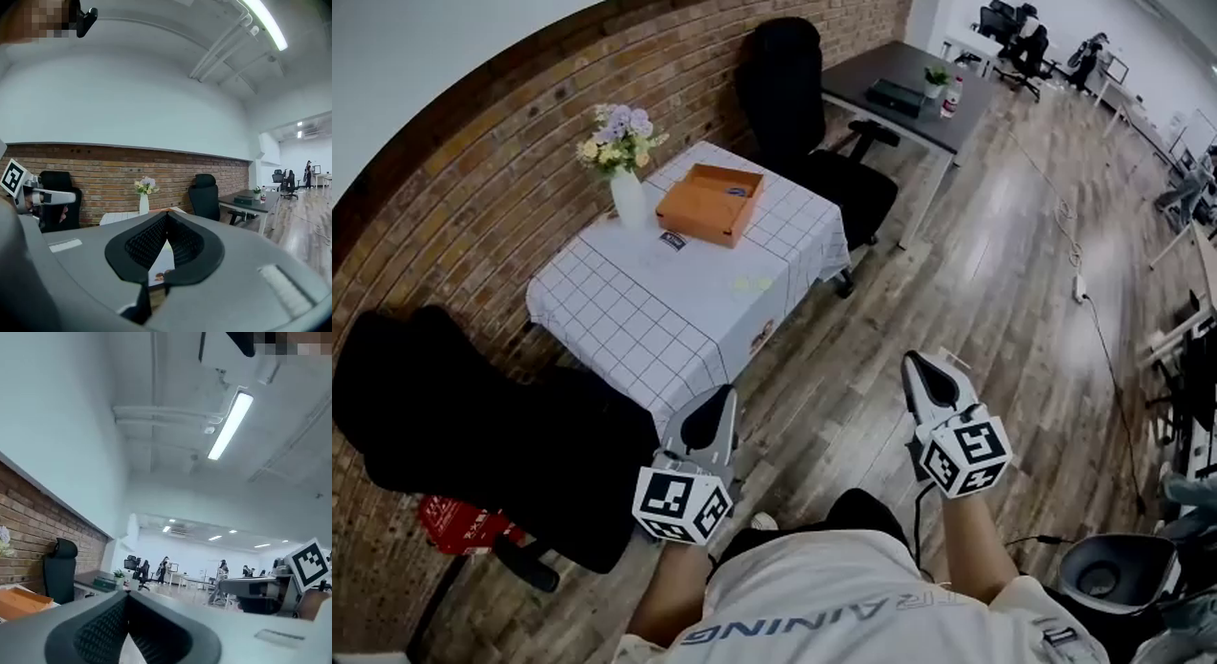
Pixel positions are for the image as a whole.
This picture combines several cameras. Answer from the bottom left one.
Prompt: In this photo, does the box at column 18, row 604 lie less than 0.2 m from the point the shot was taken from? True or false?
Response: false

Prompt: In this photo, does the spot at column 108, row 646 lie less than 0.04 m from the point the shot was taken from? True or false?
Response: false

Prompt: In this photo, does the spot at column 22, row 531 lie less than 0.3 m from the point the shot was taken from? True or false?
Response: false

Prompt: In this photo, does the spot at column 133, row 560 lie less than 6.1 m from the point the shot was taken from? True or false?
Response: true

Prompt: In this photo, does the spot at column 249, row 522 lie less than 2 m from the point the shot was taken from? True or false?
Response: false

